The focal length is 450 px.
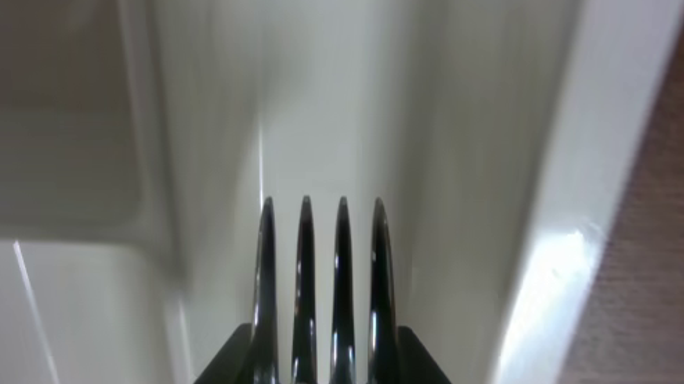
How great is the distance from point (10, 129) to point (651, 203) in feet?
0.67

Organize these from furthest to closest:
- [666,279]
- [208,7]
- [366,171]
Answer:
[666,279]
[366,171]
[208,7]

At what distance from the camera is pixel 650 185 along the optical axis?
149mm

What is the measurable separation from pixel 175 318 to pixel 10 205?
2.62 inches

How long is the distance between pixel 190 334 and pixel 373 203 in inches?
3.36

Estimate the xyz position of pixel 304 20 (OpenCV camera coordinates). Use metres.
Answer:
(-0.010, -0.047, 0.122)

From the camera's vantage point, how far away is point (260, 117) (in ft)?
0.43

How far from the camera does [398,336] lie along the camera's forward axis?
0.284ft

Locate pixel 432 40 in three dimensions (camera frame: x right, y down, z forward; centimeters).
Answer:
(2.4, -4.1, 12.2)

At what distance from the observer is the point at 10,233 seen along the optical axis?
5.67 inches

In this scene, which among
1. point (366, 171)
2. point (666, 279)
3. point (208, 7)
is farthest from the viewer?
point (666, 279)

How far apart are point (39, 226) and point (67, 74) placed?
5.3cm

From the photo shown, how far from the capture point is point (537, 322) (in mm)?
105

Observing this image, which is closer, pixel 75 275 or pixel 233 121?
pixel 233 121

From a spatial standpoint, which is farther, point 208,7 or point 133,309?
point 133,309

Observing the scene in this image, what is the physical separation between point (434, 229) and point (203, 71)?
84mm

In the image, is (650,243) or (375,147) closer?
(375,147)

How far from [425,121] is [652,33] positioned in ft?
0.20

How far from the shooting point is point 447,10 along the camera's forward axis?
11.9cm

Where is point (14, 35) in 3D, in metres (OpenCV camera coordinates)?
(-0.093, -0.044, 0.121)

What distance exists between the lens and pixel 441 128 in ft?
0.43

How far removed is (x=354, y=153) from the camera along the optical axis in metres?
0.14

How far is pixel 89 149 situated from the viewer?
0.439 ft
